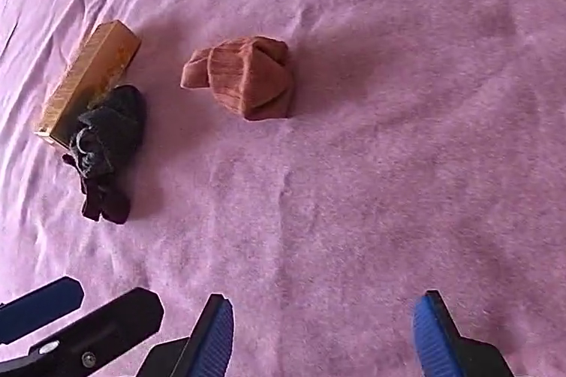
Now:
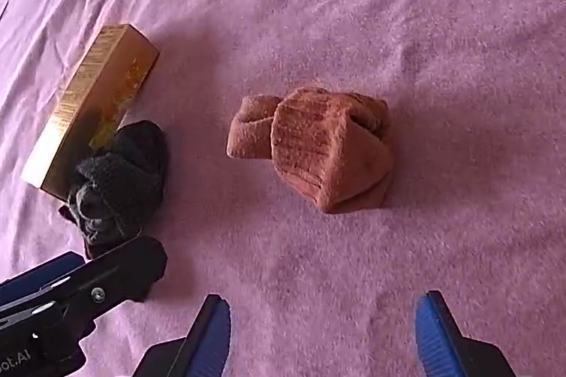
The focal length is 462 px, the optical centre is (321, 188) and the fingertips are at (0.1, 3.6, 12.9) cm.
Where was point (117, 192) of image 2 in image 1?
[107, 132]
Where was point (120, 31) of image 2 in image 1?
[111, 25]
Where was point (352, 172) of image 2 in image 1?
[260, 84]
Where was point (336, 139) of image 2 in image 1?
[246, 61]
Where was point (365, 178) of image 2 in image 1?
[271, 90]
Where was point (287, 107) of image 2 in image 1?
[218, 48]
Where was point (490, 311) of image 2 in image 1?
[363, 173]
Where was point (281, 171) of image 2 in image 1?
[216, 93]
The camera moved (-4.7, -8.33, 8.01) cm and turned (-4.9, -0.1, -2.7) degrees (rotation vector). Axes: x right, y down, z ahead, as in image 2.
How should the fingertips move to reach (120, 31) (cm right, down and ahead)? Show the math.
Same point in image 1: (111, 25)
Lens distortion: too large to triangulate
Estimated depth ≈ 27.9 cm
Right of the camera ≈ -13.6 cm
Down from the camera ≈ -10.6 cm
From the fingertips = (right, down, depth) − fingertips = (-13.6, -10.6, 27.9) − (0.1, 3.6, 12.9) = (-13.7, -14.2, 15.0) cm
Is that point where the fingertips would close? no
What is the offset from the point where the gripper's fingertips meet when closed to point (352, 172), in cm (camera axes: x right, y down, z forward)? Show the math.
Same point in image 1: (260, 84)
Lens distortion: small
With the camera's turn undone = (260, 84) rotated by (4.9, 0.1, 2.7) degrees = (265, 39)
Parallax in y = 39 − 172 = -133 px
Pixels from centre = 39 − 188 = -149 px
Depth = (focal length × move down − pixels from centre × move ahead) / parallax = (462 × (-8.33) − (-149) × 8.01) / (-133) = (-3848.46 − (-1193.49)) / (-133) = -2654.97 / (-133) = 20.0 cm
Right of the camera = (x − centre x) × depth / focal length = (352 − 321) × 20.0 / 462 = 1.3 cm
Down from the camera = (y − centre y) × depth / focal length = (172 − 188) × 20.0 / 462 = -0.7 cm
From the fingertips = (right, down, depth) − fingertips = (1.3, -0.7, 20.0) − (0.1, 3.6, 12.9) = (1.2, -4.3, 7.1) cm
Is that point where the fingertips would close? no
